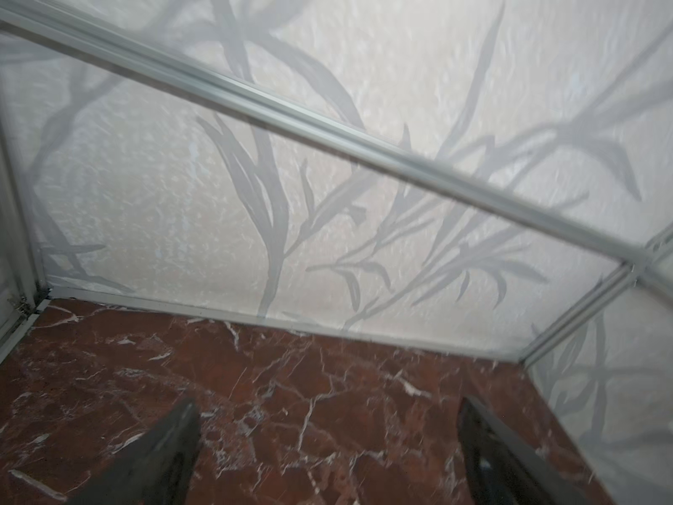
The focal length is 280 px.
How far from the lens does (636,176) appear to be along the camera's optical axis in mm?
569

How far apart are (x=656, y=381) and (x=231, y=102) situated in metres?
0.994

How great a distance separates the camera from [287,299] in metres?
0.608

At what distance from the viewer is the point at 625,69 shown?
448 millimetres

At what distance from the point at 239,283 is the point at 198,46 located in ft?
1.204

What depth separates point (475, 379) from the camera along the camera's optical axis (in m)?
0.718

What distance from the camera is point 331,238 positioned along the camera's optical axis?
1.769 feet

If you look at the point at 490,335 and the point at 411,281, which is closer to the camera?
the point at 411,281

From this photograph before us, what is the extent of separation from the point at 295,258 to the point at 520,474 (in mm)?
501

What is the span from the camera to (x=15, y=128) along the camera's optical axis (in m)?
0.349

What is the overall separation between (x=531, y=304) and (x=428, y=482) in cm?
51.5

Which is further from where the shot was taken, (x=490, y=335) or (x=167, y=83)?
(x=490, y=335)

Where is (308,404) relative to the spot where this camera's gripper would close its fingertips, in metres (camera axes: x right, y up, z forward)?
(-0.047, -0.199, 0.405)

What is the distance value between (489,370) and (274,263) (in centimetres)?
63.2

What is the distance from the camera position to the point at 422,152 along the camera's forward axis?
468 mm

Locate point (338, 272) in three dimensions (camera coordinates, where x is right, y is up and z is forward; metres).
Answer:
(0.003, -0.040, 0.590)

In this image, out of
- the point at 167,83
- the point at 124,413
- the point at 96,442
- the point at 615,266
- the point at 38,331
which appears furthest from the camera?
the point at 615,266

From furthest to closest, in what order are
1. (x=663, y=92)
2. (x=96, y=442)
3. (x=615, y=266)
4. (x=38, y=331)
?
(x=615, y=266) > (x=663, y=92) > (x=38, y=331) > (x=96, y=442)

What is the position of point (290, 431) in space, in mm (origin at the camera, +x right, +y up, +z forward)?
(-75, -269, 455)

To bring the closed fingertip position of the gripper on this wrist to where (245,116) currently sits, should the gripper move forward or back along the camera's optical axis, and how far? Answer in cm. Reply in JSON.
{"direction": "forward", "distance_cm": 29.7}

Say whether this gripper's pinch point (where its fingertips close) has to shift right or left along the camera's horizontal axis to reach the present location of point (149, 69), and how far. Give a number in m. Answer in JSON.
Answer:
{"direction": "left", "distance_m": 0.208}

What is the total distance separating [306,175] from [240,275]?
23.0cm

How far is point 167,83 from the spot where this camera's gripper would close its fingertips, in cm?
37.9

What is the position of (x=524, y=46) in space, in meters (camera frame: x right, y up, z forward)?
(0.263, 0.270, 0.404)

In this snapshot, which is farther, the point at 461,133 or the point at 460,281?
the point at 460,281

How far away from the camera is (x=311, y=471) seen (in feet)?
1.399

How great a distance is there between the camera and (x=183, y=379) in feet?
1.464
